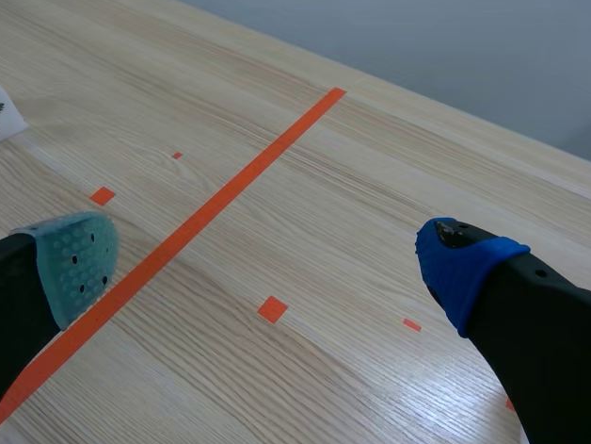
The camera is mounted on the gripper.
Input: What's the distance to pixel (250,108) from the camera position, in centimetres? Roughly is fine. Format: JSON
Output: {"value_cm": 40}
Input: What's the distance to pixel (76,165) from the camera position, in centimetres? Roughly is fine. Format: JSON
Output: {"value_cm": 35}
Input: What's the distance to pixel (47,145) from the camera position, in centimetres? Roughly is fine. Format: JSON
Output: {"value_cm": 36}
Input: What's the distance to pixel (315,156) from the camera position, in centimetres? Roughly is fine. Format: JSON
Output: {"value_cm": 37}
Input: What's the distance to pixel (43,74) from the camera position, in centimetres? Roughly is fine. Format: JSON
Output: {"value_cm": 41}
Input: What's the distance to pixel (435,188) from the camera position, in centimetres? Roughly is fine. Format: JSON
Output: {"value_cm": 36}
